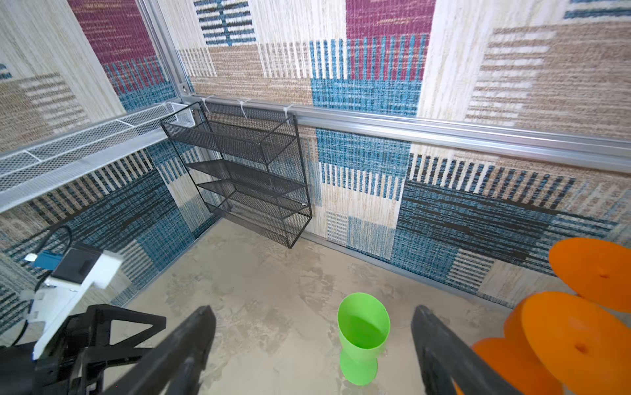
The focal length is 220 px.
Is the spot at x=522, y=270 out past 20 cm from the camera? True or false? True.
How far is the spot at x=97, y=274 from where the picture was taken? Approx. 22.8 cm.
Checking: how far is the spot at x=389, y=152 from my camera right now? Approx. 47.0 cm.
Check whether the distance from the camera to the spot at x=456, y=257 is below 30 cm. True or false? False.
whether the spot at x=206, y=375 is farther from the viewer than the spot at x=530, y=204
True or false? True.
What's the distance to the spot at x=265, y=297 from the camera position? Approx. 57.6 cm.
